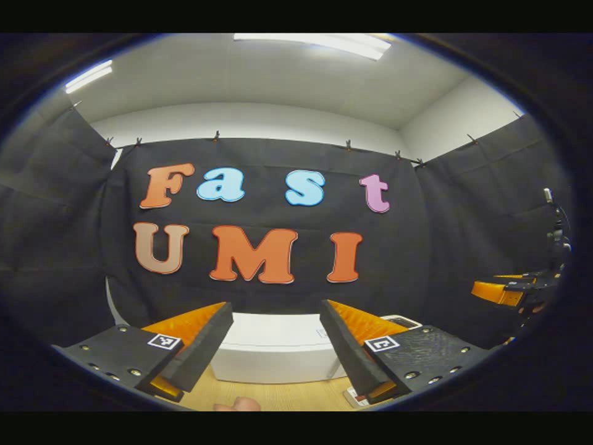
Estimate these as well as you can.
How far into the scene is point [353, 159], counting from the camera?
Estimated at 33.7 inches.

Estimate depth: point [294, 207].
Its depth is about 31.9 inches.

How far away from the viewer does point [256, 160] sit?
Point [256, 160] sits about 33.0 inches away.

point [216, 149] further from lens than point [200, 128]
Write 1 for yes and 0 for no.
0

Estimate the distance from the camera to point [207, 198].
Looks like 31.1 inches.

